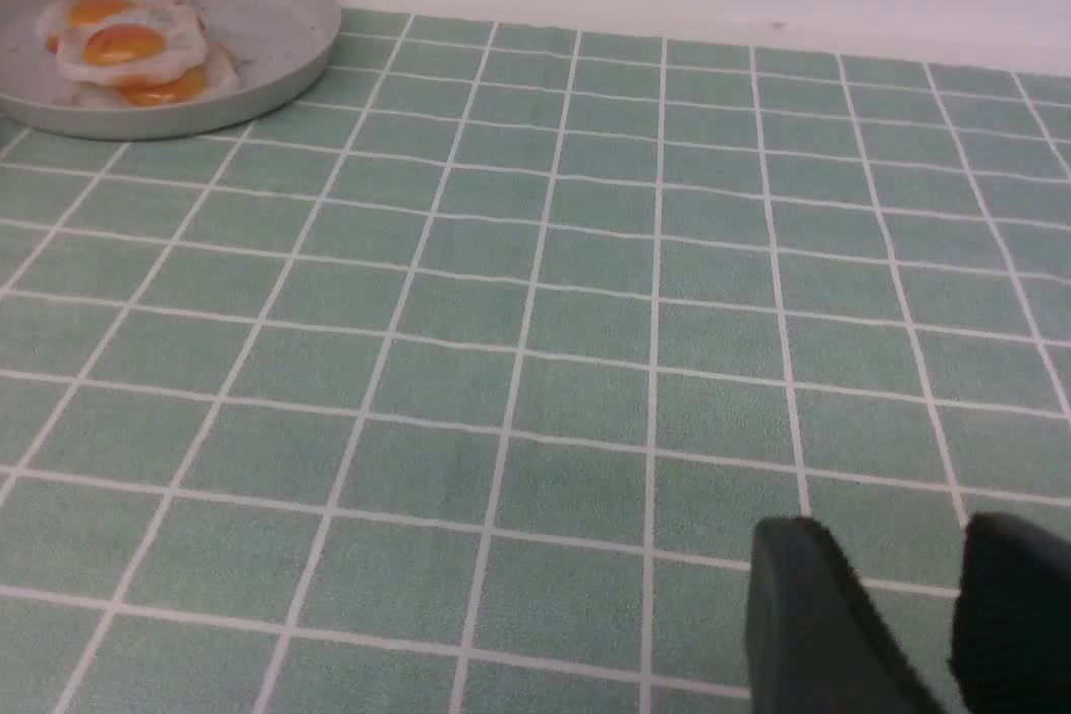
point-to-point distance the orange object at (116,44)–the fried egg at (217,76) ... 4.8 cm
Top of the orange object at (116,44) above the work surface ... 2.4 cm
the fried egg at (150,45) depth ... 43.8 cm
